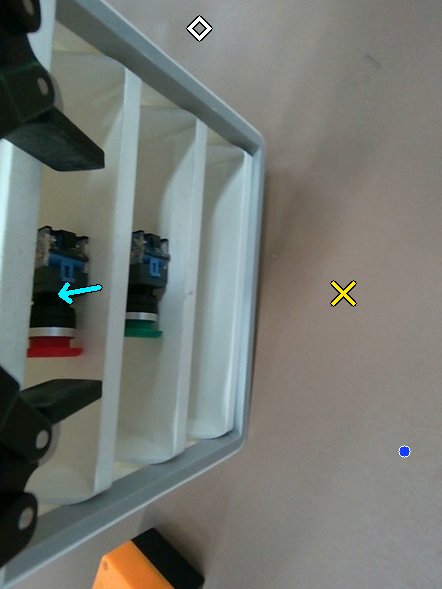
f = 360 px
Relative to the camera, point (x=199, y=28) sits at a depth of 41 cm.
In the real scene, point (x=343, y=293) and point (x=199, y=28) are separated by 35 cm, point to point.
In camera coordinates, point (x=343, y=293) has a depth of 29 cm.
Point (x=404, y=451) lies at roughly 25 cm from the camera.
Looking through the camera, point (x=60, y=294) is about 22 cm away.
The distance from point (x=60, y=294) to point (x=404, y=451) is 26 cm.
